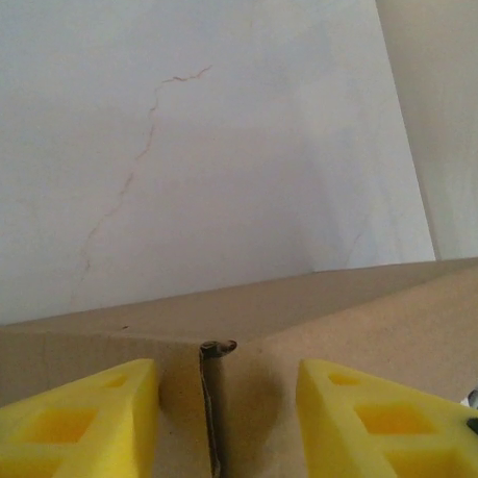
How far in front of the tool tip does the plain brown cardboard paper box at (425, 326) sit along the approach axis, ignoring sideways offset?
Depth-wise, along the approach, the plain brown cardboard paper box at (425, 326) lies in front of the fingers by 5.6 cm.

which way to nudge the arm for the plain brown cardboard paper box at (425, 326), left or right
The lateral correction needed for the plain brown cardboard paper box at (425, 326) is to the right.

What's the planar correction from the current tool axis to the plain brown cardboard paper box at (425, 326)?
To center the plain brown cardboard paper box at (425, 326) on the tool axis, the gripper moves 7.6 cm right and 3.0 cm down.

